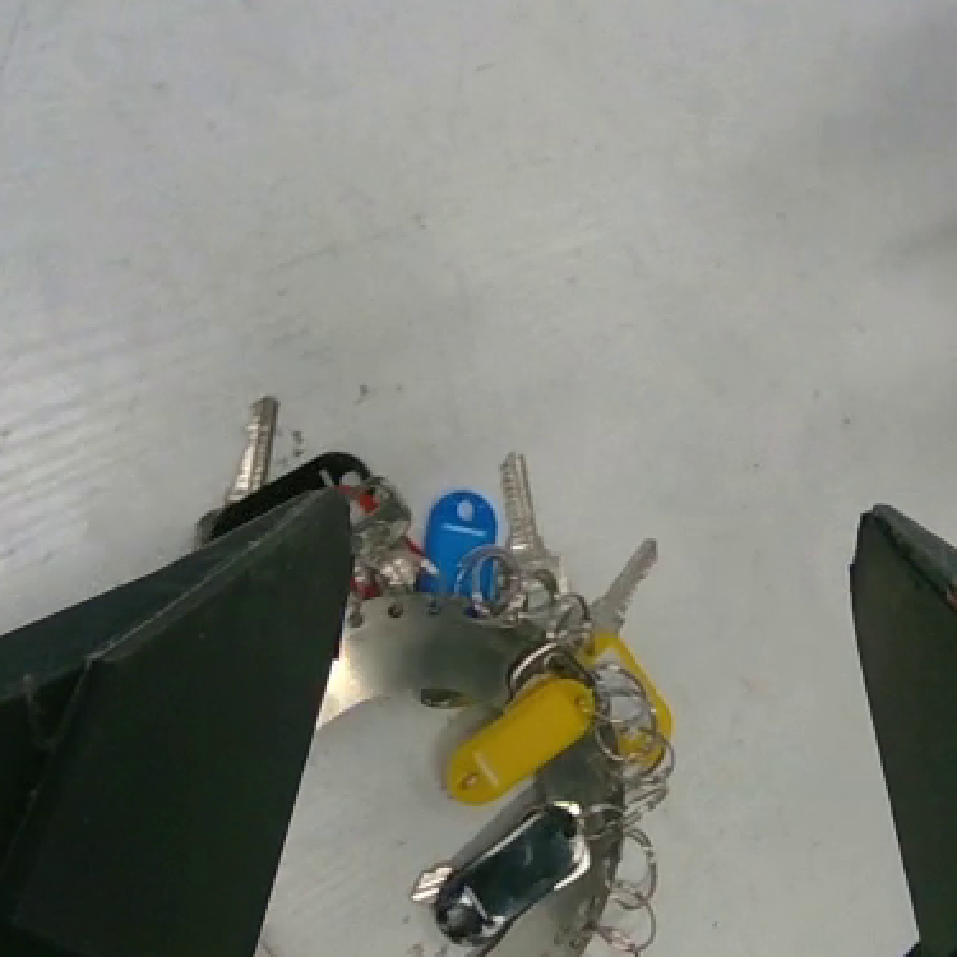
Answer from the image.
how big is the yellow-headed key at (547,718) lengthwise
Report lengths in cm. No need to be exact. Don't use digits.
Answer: Five centimetres.
